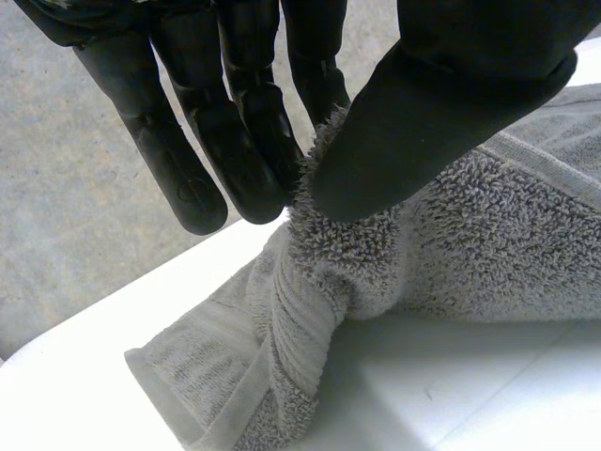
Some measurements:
**What is the distance between the camera and the spot at pixel (35, 419)? Report lengths in millimeters. Roughly is fine. Answer in a sentence.**
The photo places the spot at pixel (35, 419) at a depth of 365 mm.

**How distant is the spot at pixel (35, 419) from the spot at pixel (105, 342)? Report lengths in millimeters. Roughly is fine. Answer in a sentence.**
A straight line from the spot at pixel (105, 342) to the spot at pixel (35, 419) would be 109 mm long.

**From the camera, how far is the spot at pixel (182, 231)? Report lengths in millimeters. Roughly is fine. Answer in a sentence.**
The spot at pixel (182, 231) appears at a camera distance of 639 mm.

**Quick one: depth of the spot at pixel (136, 188)? Report lengths in millimeters. Roughly is fine. Answer in a sentence.**
Seen from the camera, the spot at pixel (136, 188) lies at a depth of 599 mm.

**If I drew a straight line from the spot at pixel (8, 300) to the spot at pixel (136, 188), how long would it be? Report lengths in millimeters. Roughly is fine. Answer in a sentence.**
Going straight from the spot at pixel (8, 300) to the spot at pixel (136, 188) covers 255 mm.

**Next: the spot at pixel (105, 342) or the spot at pixel (70, 256), which is closer to the camera? Answer in a sentence.**
Of the spot at pixel (105, 342) and the spot at pixel (70, 256), nearest the camera position is the spot at pixel (105, 342).

**Range to the spot at pixel (105, 304)? Report lengths in millimeters. Roughly is fine. Answer in a sentence.**
The distance from the camera to the spot at pixel (105, 304) comes out to 579 mm.

**What is the Euclidean distance between the spot at pixel (105, 304) and the spot at pixel (70, 256)? Report lengths in millimeters. Roughly is fine. Answer in a sentence.**
The spot at pixel (105, 304) and the spot at pixel (70, 256) are 95 mm apart.

